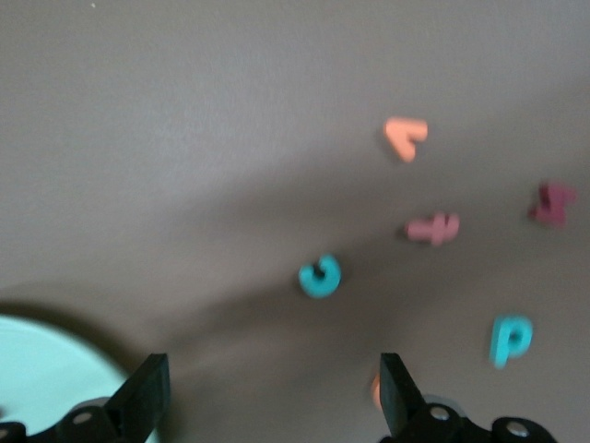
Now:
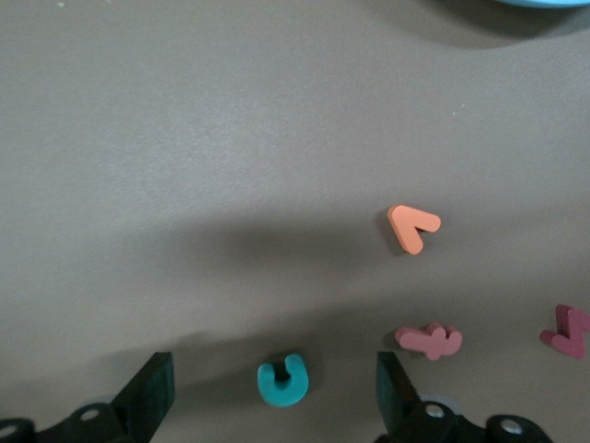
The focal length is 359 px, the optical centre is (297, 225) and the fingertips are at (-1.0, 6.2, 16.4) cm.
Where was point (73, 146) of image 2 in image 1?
[126, 119]
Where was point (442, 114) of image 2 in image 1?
[418, 38]
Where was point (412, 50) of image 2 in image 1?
out of view
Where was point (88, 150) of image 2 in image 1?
[137, 122]
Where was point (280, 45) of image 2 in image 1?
[271, 3]
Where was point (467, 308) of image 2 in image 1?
[461, 199]
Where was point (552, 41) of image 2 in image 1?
out of view
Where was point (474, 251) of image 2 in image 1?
[460, 150]
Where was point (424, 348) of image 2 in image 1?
[428, 235]
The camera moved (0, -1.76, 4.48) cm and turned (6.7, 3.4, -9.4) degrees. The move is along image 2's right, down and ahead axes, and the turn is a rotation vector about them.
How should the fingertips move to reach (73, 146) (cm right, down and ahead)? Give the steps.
In image 1: (126, 119)
Lens distortion: small
With the camera's turn undone = (126, 119) rotated by (-6.7, -3.4, 9.4) degrees = (122, 133)
Parallax in x = 122 - 73 = 49 px
Pixels from centre = 122 - 297 = -175 px
Depth = (focal length * move right - pixels from centre * move ahead) / parallax = (359 * 0 - (-175) * 4.48) / 49 = (0 - (-784)) / 49 = 784 / 49 = 16.0 cm
Right of the camera = (x - centre x) * depth / focal length = (73 - 297) * 16.0 / 359 = -10.0 cm
Down from the camera = (y - centre y) * depth / focal length = (146 - 225) * 16.0 / 359 = -3.5 cm
Offset = (right, down, depth) - fingertips = (-10.0, -3.5, 16.0) - (-1.0, 6.2, 16.4) = (-9.0, -9.7, -0.4) cm
Is that point where the fingertips would close? no
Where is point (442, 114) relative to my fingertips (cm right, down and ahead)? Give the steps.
In image 1: (418, 38)
Lens distortion: small
With the camera's turn undone = (418, 38) rotated by (-6.7, -3.4, 9.4) degrees = (413, 110)
Parallax in x = 413 - 442 = -29 px
Pixels from centre = 413 - 297 = 116 px
Depth = (focal length * move right - pixels from centre * move ahead) / parallax = (359 * 0 - 116 * 4.48) / (-29) = (0 - 519.68) / (-29) = -519.68 / (-29) = 17.9 cm
Right of the camera = (x - centre x) * depth / focal length = (442 - 297) * 17.9 / 359 = 7.2 cm
Down from the camera = (y - centre y) * depth / focal length = (114 - 225) * 17.9 / 359 = -5.5 cm
Offset = (right, down, depth) - fingertips = (7.2, -5.5, 17.9) - (-1.0, 6.2, 16.4) = (8.2, -11.7, 1.5) cm
Is that point where the fingertips would close? no
